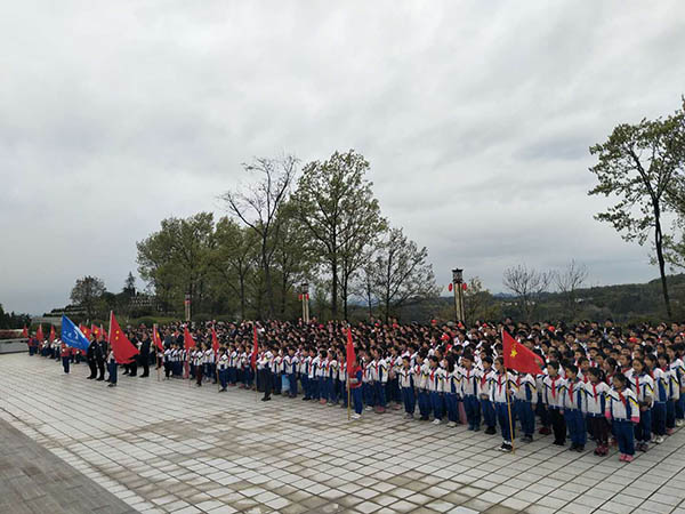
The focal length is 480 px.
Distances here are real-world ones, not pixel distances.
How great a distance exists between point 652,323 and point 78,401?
22.9 meters

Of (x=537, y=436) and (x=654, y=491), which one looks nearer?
(x=654, y=491)

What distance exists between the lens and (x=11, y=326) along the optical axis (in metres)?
51.3

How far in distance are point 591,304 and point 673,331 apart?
1761 cm

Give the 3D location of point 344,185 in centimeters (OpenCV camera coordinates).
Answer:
(10, -418, 2844)

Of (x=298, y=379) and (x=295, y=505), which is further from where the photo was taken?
(x=298, y=379)

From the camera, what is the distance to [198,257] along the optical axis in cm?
4425

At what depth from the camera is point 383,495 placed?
680 cm

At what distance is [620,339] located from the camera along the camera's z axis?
1223cm

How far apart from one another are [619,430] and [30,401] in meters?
16.8

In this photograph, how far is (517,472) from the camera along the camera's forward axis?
24.5 feet

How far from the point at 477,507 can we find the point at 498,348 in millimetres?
5501

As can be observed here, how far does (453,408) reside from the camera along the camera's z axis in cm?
1036

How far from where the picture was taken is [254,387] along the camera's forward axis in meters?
16.4

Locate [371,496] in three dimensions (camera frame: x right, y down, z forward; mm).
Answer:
(407, 3343, 6777)

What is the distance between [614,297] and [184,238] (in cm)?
3715

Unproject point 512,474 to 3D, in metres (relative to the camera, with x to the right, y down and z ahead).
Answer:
(2.58, 3.31, 7.38)

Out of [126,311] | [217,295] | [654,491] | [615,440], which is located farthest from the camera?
[126,311]

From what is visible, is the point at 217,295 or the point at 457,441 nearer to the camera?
the point at 457,441

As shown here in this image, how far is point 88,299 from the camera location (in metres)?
53.7

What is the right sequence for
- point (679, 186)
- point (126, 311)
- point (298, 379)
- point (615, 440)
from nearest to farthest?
point (615, 440) → point (298, 379) → point (679, 186) → point (126, 311)

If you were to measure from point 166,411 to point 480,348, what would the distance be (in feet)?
27.7

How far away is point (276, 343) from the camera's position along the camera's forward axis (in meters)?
15.9
